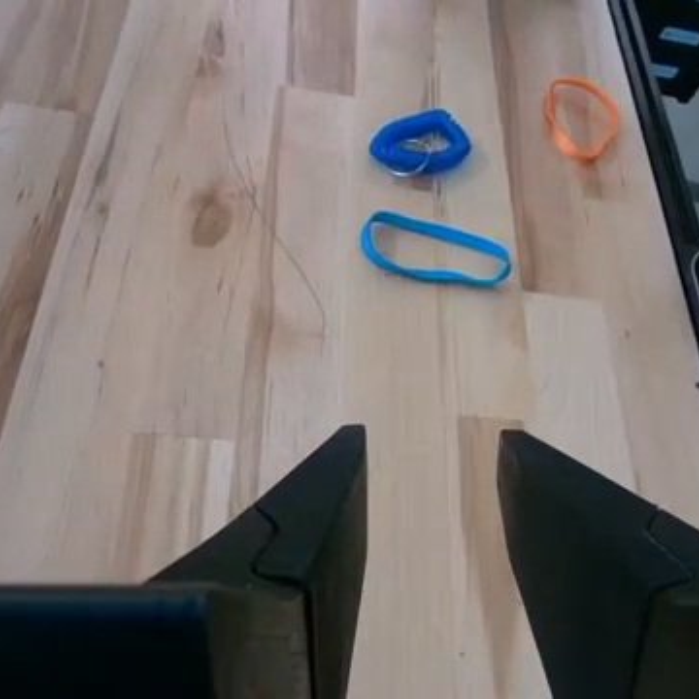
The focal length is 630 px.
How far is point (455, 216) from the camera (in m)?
0.333
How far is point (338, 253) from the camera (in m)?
0.307
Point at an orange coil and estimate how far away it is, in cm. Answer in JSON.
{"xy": [587, 156], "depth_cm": 36.8}
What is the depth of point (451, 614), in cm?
24.0
